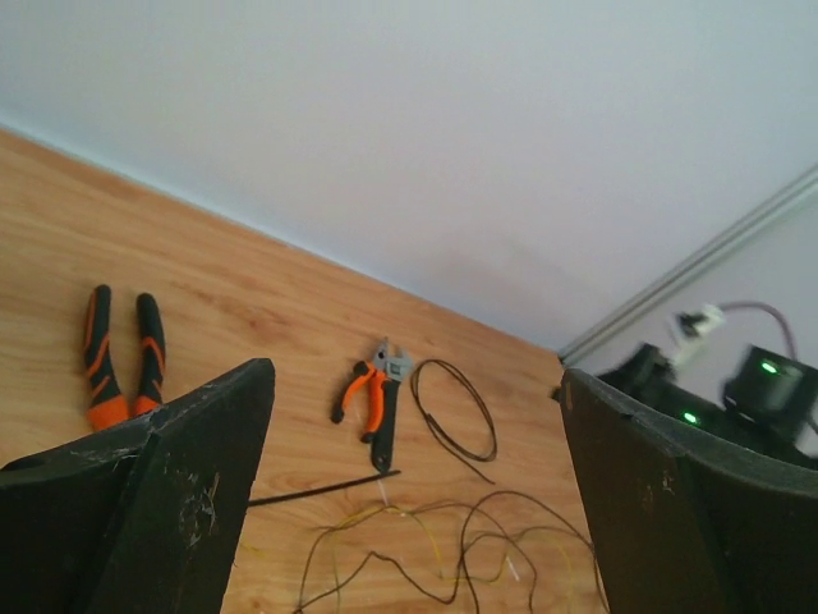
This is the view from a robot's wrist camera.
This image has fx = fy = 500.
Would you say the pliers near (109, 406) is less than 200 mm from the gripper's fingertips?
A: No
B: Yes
A
